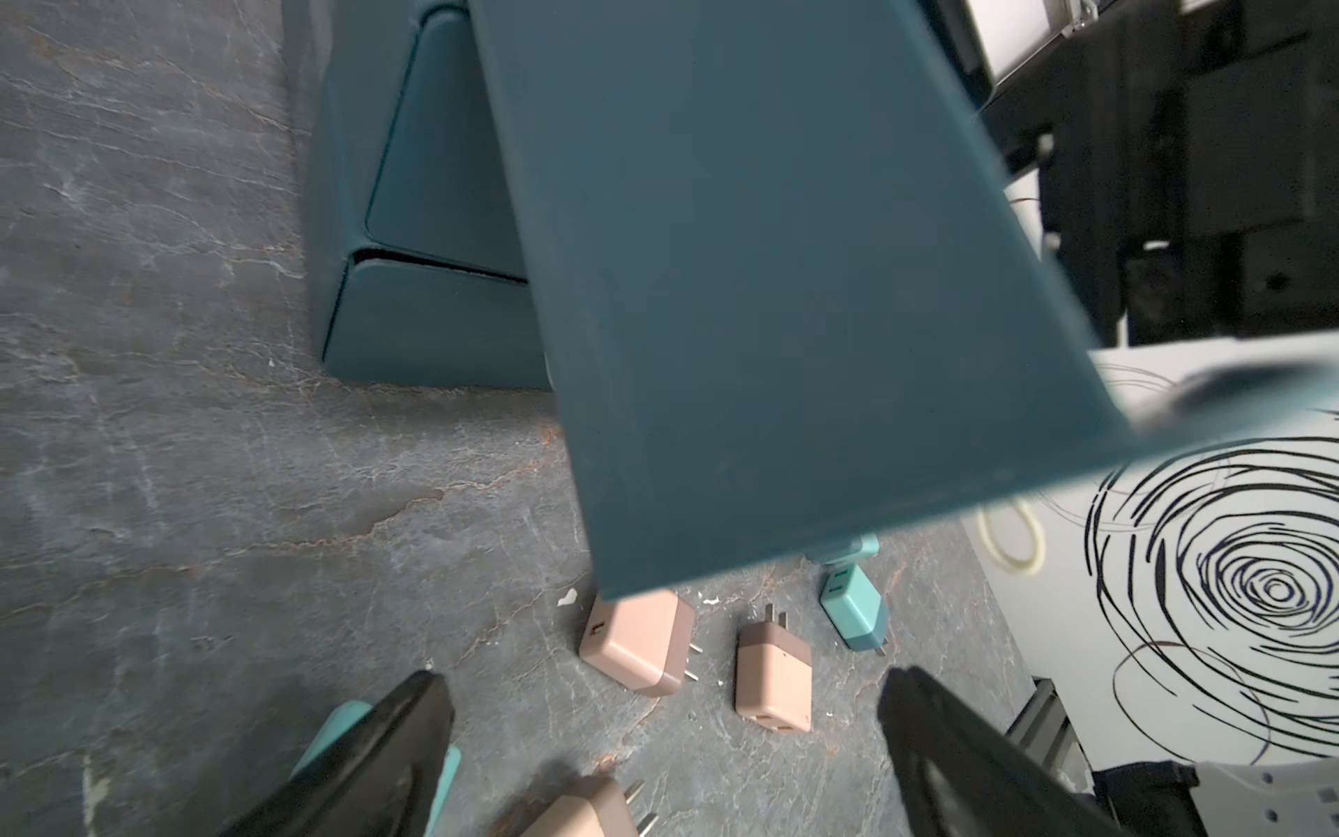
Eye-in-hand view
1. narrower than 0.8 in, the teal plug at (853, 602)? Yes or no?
no
